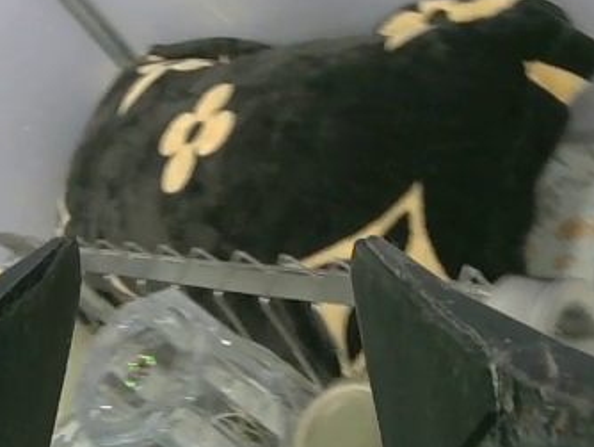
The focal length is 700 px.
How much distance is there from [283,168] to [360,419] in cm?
39.2

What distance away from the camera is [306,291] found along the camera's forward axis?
346 mm

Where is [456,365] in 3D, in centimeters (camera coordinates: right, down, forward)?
(1.9, 1.7, 9.0)

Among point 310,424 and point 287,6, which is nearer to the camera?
point 310,424

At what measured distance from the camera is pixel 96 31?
101.0 centimetres

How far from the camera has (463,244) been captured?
601 mm

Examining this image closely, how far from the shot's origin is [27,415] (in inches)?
4.29

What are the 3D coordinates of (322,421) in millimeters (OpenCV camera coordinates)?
(8, 70, 257)

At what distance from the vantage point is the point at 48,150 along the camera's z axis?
974 millimetres

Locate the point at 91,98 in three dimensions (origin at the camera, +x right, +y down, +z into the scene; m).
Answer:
(-0.312, -0.189, 1.023)

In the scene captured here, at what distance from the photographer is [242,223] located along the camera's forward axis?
2.077 feet

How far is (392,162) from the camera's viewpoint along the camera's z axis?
1.948 feet

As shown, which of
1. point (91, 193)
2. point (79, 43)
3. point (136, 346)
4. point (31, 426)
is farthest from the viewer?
point (79, 43)

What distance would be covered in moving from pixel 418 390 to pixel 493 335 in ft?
0.056

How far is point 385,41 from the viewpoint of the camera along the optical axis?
0.654 metres

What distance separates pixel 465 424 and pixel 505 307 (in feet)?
0.436

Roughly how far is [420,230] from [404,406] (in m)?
0.484

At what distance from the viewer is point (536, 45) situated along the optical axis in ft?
2.029

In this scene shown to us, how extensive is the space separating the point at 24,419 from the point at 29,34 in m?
0.946

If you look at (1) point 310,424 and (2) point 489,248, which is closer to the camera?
(1) point 310,424

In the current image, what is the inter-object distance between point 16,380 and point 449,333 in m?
0.063

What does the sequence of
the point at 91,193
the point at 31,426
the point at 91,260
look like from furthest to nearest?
the point at 91,193
the point at 91,260
the point at 31,426

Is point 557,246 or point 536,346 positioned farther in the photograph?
point 557,246
